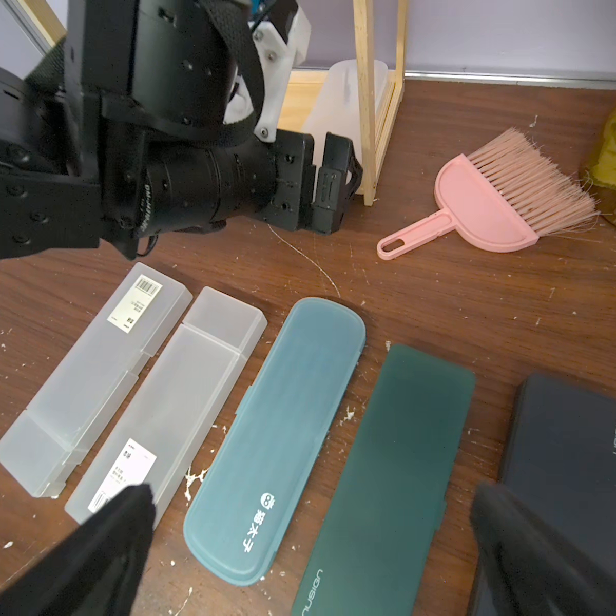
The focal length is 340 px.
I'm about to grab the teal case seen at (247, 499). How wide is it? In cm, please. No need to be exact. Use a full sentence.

To grasp the teal case seen at (247, 499), the gripper must open about 8 cm.

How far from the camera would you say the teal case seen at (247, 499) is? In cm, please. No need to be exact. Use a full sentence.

The teal case seen at (247, 499) has a depth from the camera of 27 cm.

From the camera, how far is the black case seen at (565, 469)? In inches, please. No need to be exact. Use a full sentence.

The distance between the lens and the black case seen at (565, 469) is 9 in.

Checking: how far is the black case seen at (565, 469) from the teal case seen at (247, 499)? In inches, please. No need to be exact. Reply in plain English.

Straight-line distance, the black case seen at (565, 469) to the teal case seen at (247, 499): 9 in.

